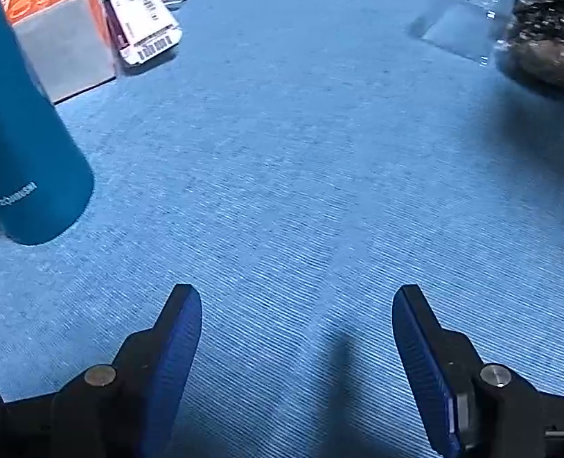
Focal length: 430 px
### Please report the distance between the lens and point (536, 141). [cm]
20.7 cm

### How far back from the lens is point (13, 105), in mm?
154 mm

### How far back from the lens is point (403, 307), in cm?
11.1 cm

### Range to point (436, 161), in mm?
206 mm

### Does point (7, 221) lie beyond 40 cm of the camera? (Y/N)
N

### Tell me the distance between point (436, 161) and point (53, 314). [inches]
8.1 in

